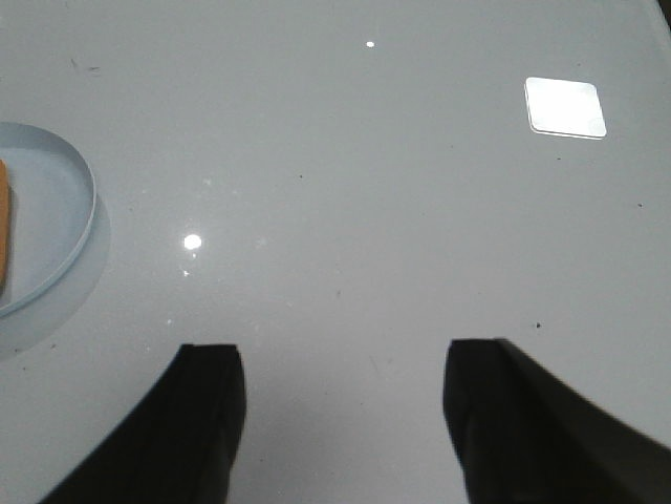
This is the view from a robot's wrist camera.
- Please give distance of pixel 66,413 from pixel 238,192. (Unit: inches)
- 7.9 inches.
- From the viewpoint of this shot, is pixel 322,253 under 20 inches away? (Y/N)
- Y.
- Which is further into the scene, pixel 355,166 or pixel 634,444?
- Pixel 355,166.
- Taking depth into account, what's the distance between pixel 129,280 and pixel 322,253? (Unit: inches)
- 5.7 inches.
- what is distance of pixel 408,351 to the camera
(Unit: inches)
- 14.5 inches.
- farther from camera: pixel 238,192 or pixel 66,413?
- Pixel 238,192.
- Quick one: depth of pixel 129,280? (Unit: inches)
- 15.0 inches.
